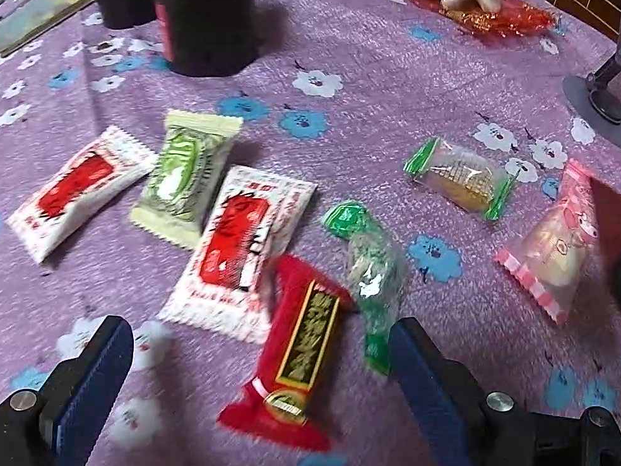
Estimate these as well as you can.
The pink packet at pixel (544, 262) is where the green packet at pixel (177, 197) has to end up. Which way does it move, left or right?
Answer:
Right
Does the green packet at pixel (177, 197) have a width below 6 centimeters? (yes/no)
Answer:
Yes
